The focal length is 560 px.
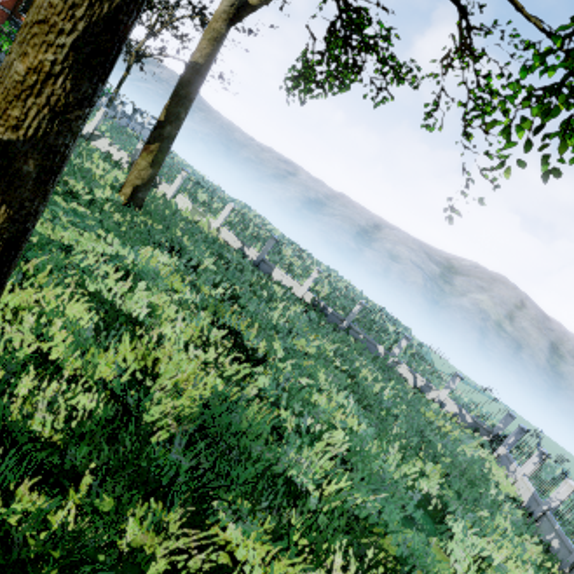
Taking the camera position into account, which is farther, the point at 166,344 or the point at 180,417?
the point at 166,344

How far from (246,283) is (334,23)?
13040mm

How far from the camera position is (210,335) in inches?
597

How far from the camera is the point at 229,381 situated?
13415mm

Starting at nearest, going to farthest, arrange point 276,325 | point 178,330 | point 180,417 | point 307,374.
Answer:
point 180,417
point 178,330
point 307,374
point 276,325

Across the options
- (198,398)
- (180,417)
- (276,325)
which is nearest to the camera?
(180,417)

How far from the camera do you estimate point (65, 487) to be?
697 centimetres

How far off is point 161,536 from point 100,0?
21.7 ft

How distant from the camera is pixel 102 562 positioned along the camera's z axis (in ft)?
21.2

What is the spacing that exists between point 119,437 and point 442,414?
23398 mm

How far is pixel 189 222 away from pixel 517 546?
1909 cm

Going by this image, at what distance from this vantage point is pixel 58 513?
255 inches

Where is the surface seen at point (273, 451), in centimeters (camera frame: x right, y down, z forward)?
(-37, 340, 1162)

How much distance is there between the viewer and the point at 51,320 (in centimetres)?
1001

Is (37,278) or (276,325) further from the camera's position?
(276,325)

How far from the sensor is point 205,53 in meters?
22.5

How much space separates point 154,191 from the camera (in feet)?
97.2

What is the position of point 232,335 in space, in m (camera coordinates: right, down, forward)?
(-1.75, 1.49, 16.94)

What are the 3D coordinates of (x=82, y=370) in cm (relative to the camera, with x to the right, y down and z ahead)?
(-371, 151, 966)

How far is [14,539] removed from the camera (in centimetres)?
566

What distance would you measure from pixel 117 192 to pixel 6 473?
1915 cm

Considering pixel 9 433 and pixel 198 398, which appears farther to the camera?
pixel 198 398

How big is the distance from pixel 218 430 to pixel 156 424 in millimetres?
1667
